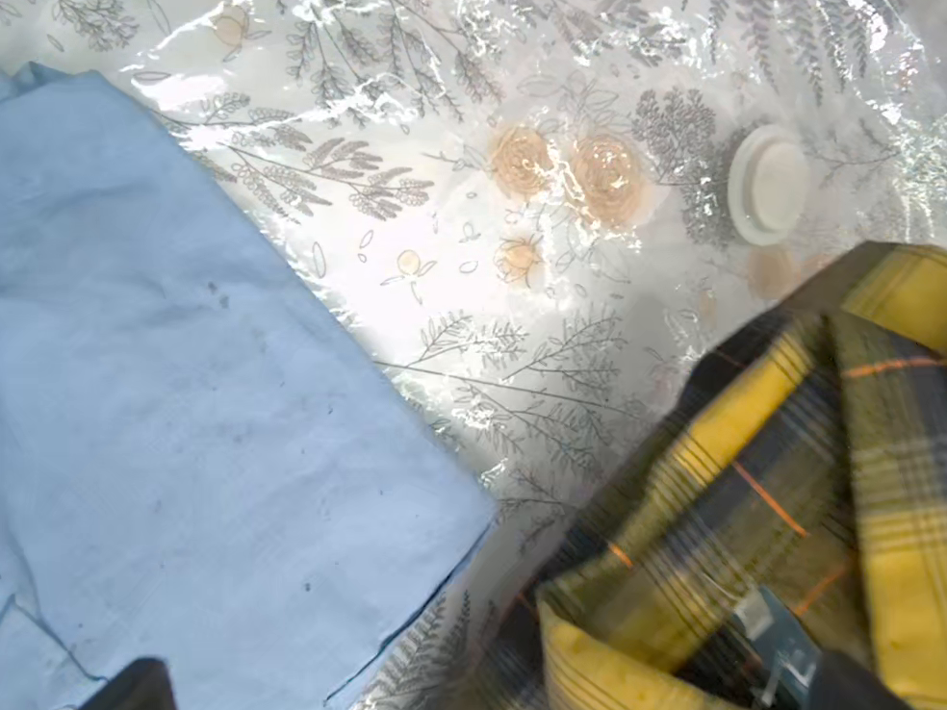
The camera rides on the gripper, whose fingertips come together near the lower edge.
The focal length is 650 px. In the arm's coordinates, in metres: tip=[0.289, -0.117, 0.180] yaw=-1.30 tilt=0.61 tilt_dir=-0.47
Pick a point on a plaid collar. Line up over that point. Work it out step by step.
Plaid collar: pixel (946, 494)
Spot straight below the gripper: (289, 446)
Gap right in the picture ≈ 0.152 m
Gap up in the picture ≈ 0.001 m
Picture right, in the arm's axes = (cos(yaw), sin(yaw)) = (cos(-1.30), sin(-1.30)) = (0.267, -0.964)
Picture up, in the arm's axes = (-sin(yaw), cos(yaw)) = (0.964, 0.267)
Move = gap right * picture right + gap up * picture up = 0.152 * (0.267, -0.964) + 0.001 * (0.964, 0.267) = (0.042, -0.146) m
New position = tip + move = (0.289, -0.117) + (0.042, -0.146) = (0.331, -0.263) m
Distance to move = sqrt(0.042^2 + (-0.146)^2) = 0.152 m
Lined up to begin with (within 0.02 m)? 0.152 >= 0.02, so no
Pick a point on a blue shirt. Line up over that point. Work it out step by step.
Blue shirt: pixel (44, 394)
Spot straight below the gripper: (289, 446)
Gap right in the picture ≈ -0.078 m
Gap up in the picture ≈ 0.023 m
Picture right, in the arm's axes = (cos(yaw), sin(yaw)) = (cos(-1.30), sin(-1.30)) = (0.267, -0.964)
Picture up, in the arm's axes = (-sin(yaw), cos(yaw)) = (0.964, 0.267)
Move = gap right * picture right + gap up * picture up = -0.078 * (0.267, -0.964) + 0.023 * (0.964, 0.267) = (0.001, 0.081) m
New position = tip + move = (0.289, -0.117) + (0.001, 0.081) = (0.290, -0.036) m
Distance to move = sqrt(0.001^2 + 0.081^2) = 0.081 m
Lined up to begin with (within 0.02 m)? 0.081 >= 0.02, so no
